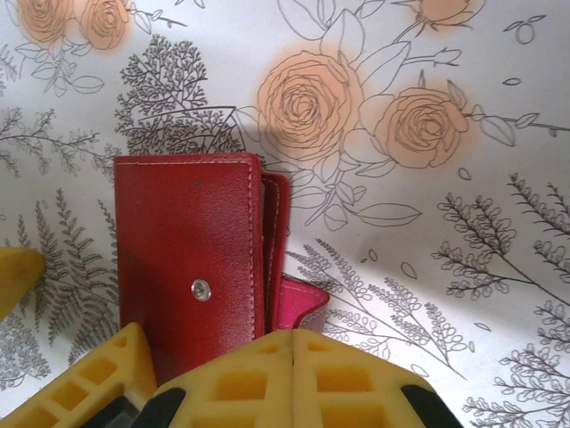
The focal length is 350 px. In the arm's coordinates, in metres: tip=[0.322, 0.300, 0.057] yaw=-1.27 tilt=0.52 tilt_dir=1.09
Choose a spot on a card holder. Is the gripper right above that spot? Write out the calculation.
Card holder: at (202, 218)
Spot straight below the gripper: (330, 300)
Gap right in the image ≈ -0.044 m
Gap up in the image ≈ 0.031 m
Image right, in the arm's axes = (cos(yaw), sin(yaw)) = (cos(-1.27), sin(-1.27)) = (0.296, -0.955)
Image up, in the arm's axes = (-sin(yaw), cos(yaw)) = (0.955, 0.296)
Move = gap right × image right + gap up × image up = -0.044 × (0.296, -0.955) + 0.031 × (0.955, 0.296) = (0.017, 0.051) m
Goal = tip + move = (0.322, 0.300) + (0.017, 0.051) = (0.339, 0.351) m
Length of the move = √(0.017² + 0.051²) = 0.054 m
Lined up (within 0.02 m)? 0.054 ≥ 0.02, so no
